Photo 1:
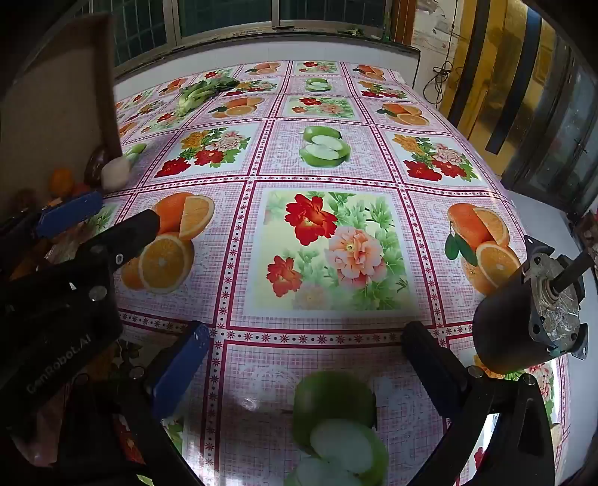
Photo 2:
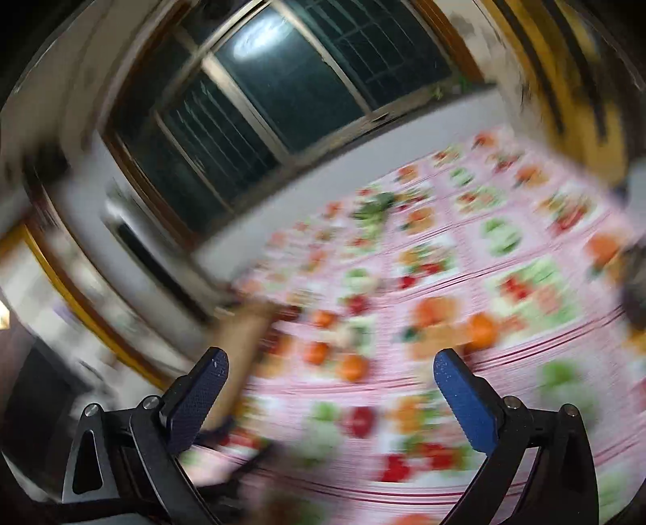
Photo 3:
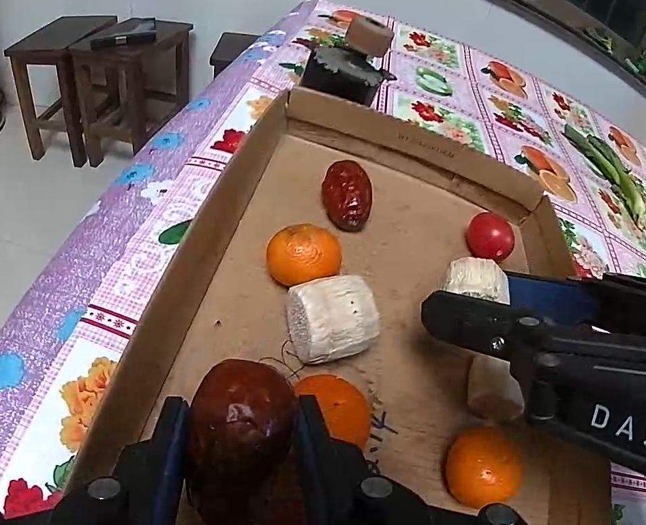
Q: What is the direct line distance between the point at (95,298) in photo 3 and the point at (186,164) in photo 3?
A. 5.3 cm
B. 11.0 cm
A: B
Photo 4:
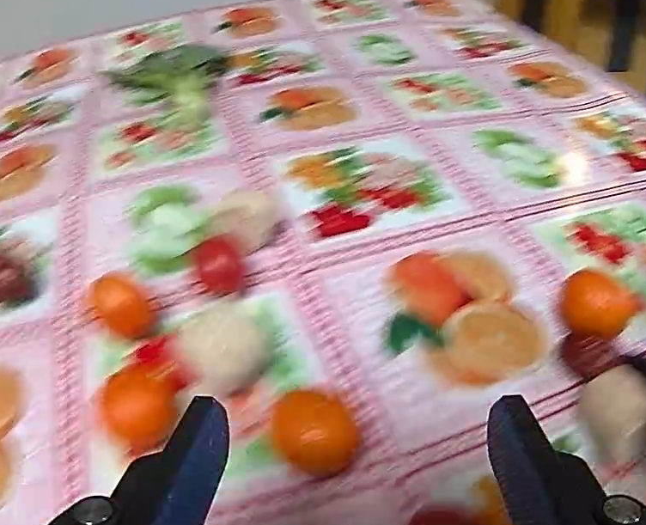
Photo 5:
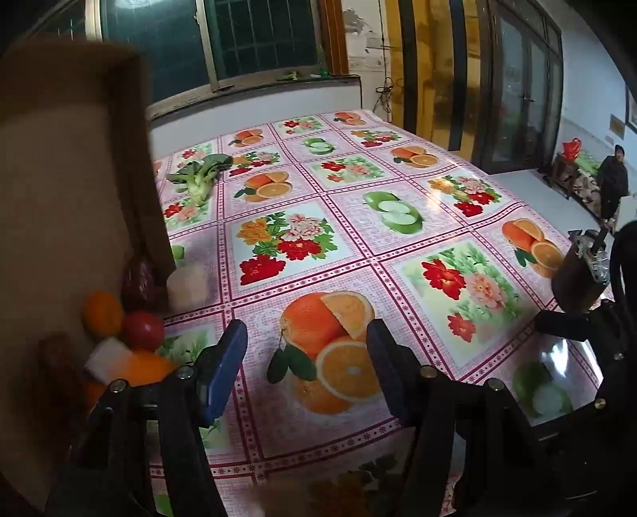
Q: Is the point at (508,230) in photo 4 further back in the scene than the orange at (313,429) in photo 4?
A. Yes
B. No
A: A
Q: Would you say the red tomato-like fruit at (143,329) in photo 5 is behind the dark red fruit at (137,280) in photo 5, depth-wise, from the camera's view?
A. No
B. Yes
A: A
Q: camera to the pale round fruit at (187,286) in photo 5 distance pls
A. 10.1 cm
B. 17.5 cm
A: B
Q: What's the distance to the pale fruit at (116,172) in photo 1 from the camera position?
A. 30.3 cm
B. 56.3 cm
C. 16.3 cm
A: C
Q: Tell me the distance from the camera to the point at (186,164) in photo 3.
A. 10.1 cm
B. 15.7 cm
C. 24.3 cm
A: C
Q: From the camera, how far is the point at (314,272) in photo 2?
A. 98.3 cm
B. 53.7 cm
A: B
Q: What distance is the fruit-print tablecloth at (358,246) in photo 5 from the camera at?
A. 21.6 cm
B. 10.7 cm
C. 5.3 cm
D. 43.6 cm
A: A
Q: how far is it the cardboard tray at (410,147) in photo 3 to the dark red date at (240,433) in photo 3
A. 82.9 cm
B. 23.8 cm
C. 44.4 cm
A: B
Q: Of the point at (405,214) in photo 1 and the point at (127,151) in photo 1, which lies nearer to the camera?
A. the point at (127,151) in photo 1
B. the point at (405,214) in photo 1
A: B
